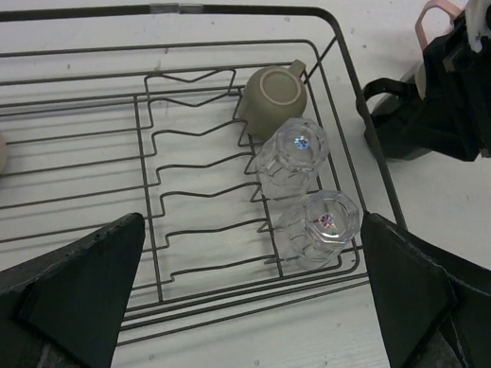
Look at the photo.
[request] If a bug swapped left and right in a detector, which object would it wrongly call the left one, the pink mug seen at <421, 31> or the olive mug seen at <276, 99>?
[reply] The pink mug.
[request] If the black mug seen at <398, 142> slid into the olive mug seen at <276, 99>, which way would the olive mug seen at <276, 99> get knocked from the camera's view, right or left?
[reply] Left.
